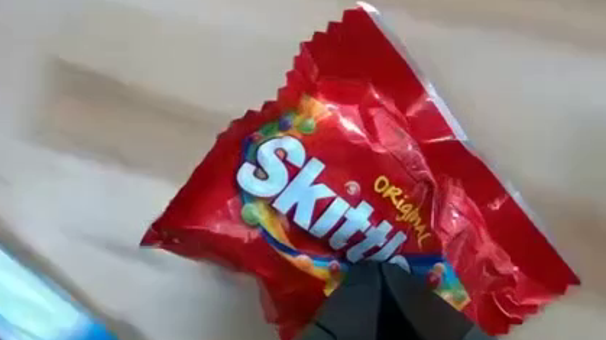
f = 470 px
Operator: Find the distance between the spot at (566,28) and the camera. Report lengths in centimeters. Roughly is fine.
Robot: Close to 10 centimeters.
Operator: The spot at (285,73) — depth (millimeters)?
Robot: 111 millimeters or so.
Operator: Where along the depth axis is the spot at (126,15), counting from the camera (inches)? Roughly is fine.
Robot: About 5 inches from the camera.
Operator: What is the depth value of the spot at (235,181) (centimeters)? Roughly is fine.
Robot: Around 10 centimeters.
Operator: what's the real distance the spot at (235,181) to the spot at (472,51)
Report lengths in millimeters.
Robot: 59 millimeters
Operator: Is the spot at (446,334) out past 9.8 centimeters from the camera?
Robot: no
